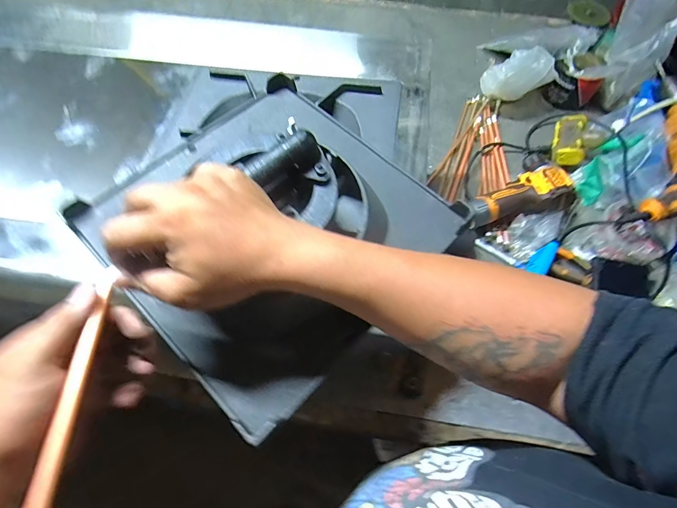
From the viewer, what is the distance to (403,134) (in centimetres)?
48.8

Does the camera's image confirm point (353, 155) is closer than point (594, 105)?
Yes

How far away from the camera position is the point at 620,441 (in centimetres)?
20.9

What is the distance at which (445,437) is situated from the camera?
59.5 centimetres

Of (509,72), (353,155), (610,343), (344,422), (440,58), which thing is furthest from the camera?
(440,58)

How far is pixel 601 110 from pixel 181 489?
1567mm

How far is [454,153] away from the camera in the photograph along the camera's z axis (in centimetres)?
85.8

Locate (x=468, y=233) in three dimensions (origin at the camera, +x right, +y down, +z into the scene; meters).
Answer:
(0.242, -0.039, 0.709)

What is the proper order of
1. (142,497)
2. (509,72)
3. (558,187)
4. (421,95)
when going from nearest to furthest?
(421,95) → (558,187) → (509,72) → (142,497)

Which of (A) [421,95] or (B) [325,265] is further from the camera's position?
(A) [421,95]

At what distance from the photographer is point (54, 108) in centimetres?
51.5

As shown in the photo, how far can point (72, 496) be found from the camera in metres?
1.097

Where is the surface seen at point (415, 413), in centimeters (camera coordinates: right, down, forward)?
(12.3, 25.4, 60.7)

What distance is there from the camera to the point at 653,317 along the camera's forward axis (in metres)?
0.233

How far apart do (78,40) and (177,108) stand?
0.243 metres

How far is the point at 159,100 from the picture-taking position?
20.51 inches

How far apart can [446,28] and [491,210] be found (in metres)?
0.606

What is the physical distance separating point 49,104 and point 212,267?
46.5cm

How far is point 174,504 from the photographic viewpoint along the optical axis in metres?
1.161

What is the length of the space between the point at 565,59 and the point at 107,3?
1.298 meters

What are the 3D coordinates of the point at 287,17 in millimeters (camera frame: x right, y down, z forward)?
(-145, -676, 1090)

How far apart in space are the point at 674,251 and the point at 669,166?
158mm
